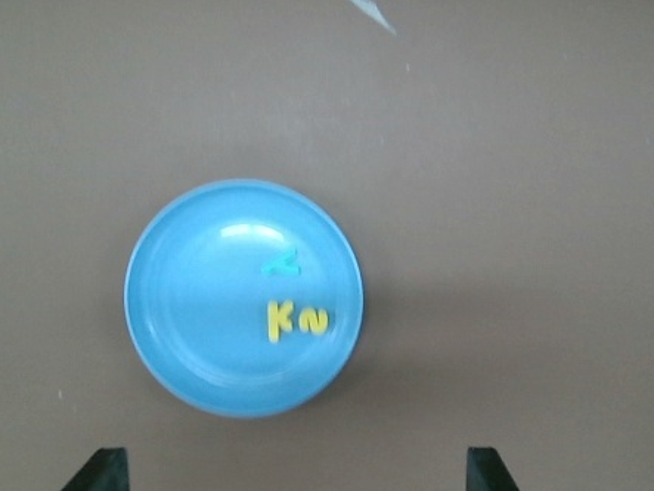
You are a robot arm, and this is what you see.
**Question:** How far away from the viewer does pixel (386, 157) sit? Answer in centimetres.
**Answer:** 49.2

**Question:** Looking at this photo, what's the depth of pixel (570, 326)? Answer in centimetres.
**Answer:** 50.3

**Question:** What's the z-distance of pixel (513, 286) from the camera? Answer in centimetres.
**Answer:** 50.0

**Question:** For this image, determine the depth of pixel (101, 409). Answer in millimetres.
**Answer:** 506

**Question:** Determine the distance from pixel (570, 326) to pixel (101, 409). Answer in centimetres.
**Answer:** 42.2

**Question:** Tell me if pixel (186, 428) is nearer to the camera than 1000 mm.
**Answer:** Yes.

